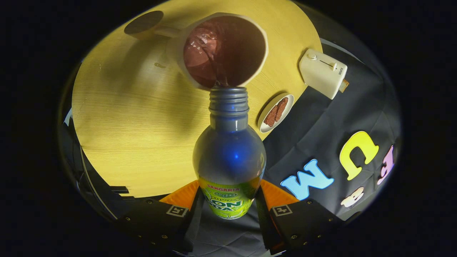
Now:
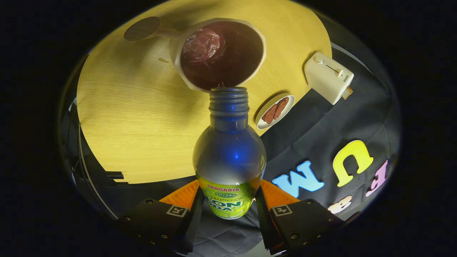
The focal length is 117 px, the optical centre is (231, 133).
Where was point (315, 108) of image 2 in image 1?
[314, 105]
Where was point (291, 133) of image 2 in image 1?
[294, 133]
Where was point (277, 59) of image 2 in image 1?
[273, 59]
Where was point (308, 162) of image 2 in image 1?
[315, 161]
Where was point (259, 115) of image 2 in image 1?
[260, 118]
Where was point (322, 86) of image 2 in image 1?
[319, 81]
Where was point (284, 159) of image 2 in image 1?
[289, 160]
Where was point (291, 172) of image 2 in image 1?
[299, 173]
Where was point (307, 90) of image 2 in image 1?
[304, 88]
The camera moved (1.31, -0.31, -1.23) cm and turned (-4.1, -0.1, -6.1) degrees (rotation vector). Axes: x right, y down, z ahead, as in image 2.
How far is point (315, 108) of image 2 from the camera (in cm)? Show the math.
Same point in image 1: (314, 105)
Lens distortion: too large to triangulate
Depth ≈ 56.4 cm
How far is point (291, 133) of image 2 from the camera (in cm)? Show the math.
Same point in image 1: (294, 133)
Lens distortion: too large to triangulate
Depth ≈ 66.0 cm
